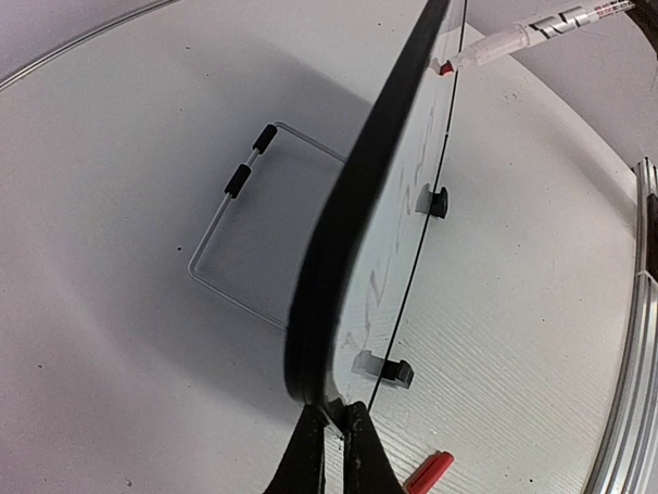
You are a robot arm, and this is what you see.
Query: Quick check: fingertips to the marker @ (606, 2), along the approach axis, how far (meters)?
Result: 0.058 m
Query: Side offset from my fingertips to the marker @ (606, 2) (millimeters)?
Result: right by 99 mm
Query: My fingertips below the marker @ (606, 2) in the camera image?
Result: yes
